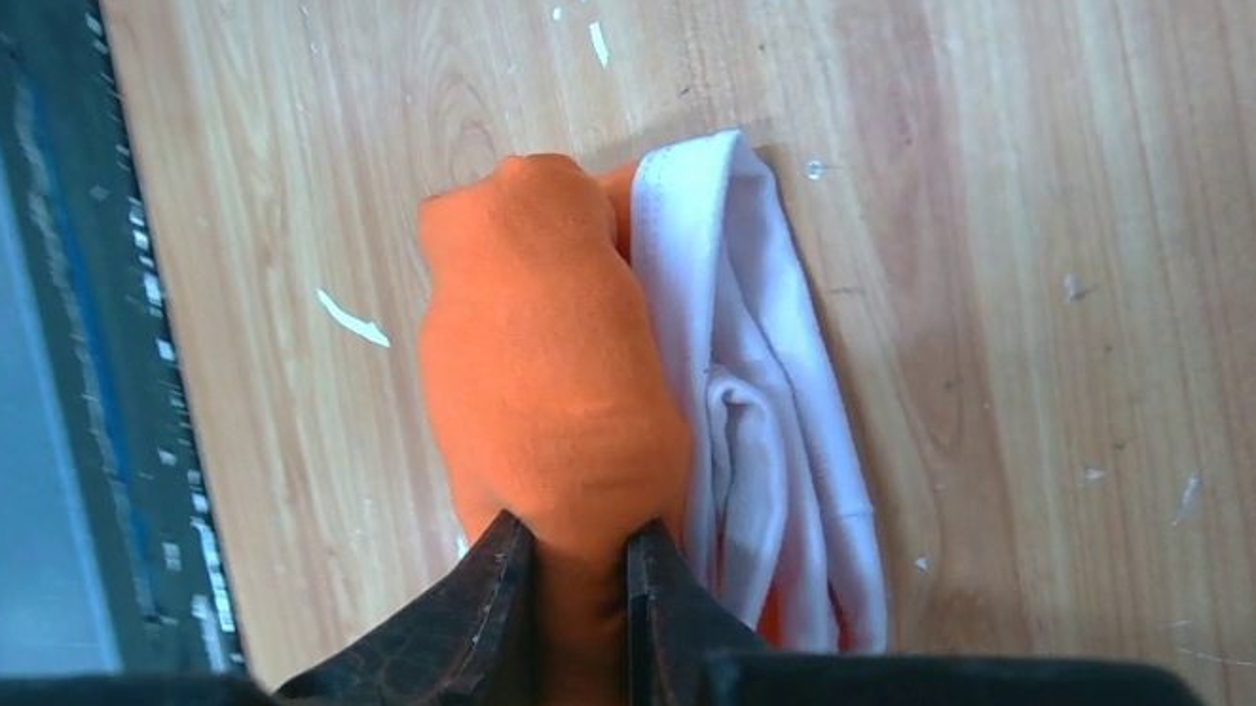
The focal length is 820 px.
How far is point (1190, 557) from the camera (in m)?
0.114
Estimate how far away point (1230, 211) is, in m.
0.105
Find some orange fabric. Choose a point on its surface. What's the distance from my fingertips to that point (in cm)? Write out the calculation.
Where the fingertips would meet: pixel (589, 532), depth ≈ 14.9 cm
Orange fabric: pixel (554, 418), depth ≈ 12.9 cm
Forward = object depth - fingertip depth = 12.9 - 14.9 = -2.0 cm
Right of the fingertips ≈ -0.5 cm
Down from the fingertips ≈ -2.0 cm
Distance = √(forward² + right² + down²) = √((-2.0)² + (-0.5)² + (-2.0)²) = 2.9 cm
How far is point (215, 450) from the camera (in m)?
0.291
